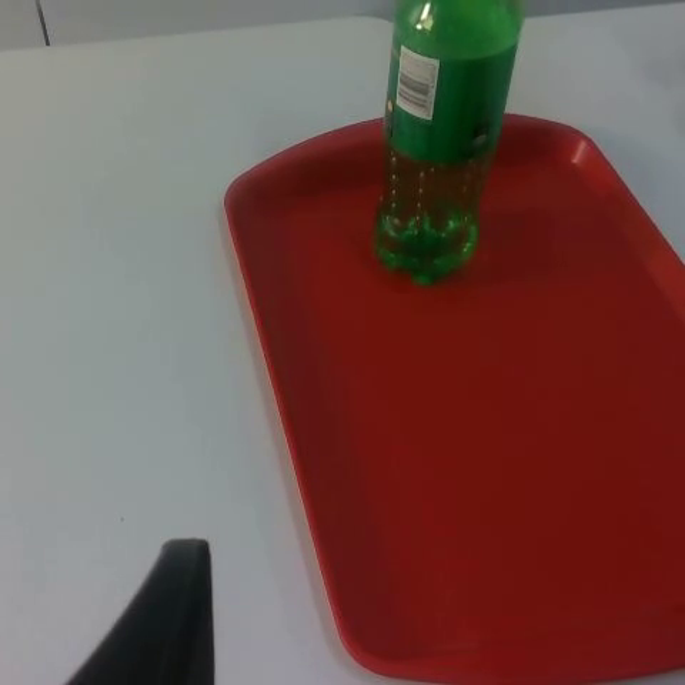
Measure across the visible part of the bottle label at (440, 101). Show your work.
True size ≈ 5.9 cm
Edge pixels: (388, 99), (506, 105)
Size in the image = √((506 - 388)² + (105 - 99)²) = 118 px
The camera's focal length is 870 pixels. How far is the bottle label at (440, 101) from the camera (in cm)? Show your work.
Depth = focal length · true size / size in the image = 870 · 5.9 / 118 = 43.5 cm
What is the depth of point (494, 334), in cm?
51.0
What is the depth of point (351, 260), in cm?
55.4
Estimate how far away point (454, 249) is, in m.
0.526
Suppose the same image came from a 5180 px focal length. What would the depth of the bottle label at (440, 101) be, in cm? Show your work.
Depth = focal length · true size / size in the image = 5180 · 5.9 / 118 = 259.0 cm
